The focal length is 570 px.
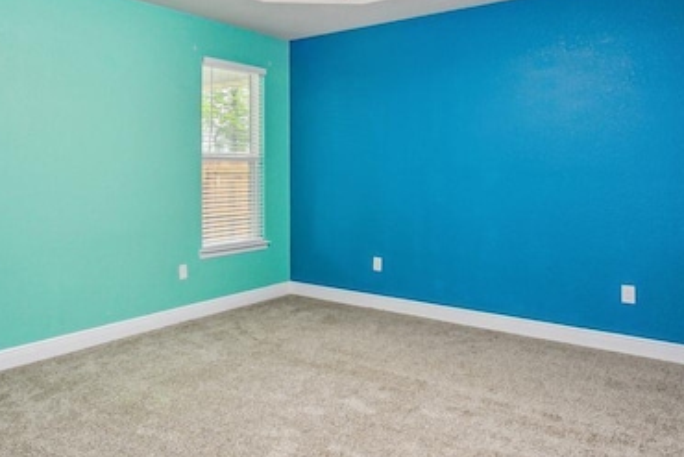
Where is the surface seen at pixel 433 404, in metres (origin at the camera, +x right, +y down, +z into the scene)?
(0.45, 0.91, 3.23)

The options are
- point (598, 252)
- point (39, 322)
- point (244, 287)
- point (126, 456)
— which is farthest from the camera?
point (244, 287)

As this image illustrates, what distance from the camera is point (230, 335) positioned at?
4255 mm

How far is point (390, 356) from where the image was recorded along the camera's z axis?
3.99 meters

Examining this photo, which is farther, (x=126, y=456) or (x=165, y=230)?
(x=165, y=230)

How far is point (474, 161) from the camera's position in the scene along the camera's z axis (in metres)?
4.82

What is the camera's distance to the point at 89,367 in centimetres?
344

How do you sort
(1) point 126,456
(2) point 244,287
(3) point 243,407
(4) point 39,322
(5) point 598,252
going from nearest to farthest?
(1) point 126,456, (3) point 243,407, (4) point 39,322, (5) point 598,252, (2) point 244,287

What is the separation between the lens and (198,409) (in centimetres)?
295

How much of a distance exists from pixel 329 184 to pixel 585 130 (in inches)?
86.2

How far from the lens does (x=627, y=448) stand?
9.42 feet

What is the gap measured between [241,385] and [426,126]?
2.76 m

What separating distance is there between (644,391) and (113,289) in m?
3.36

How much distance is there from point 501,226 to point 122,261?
293 cm

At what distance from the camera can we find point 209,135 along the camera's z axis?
15.9 ft

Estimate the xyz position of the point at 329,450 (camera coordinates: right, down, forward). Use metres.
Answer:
(-0.07, 0.96, 2.63)

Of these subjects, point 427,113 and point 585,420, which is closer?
point 585,420

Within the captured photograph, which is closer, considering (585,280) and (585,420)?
(585,420)

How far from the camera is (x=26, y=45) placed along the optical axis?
10.9ft

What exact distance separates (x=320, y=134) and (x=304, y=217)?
33.1 inches

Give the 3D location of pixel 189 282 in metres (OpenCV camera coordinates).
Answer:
(-1.27, 0.44, 4.67)

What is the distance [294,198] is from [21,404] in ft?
11.0

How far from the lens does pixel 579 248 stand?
447 centimetres
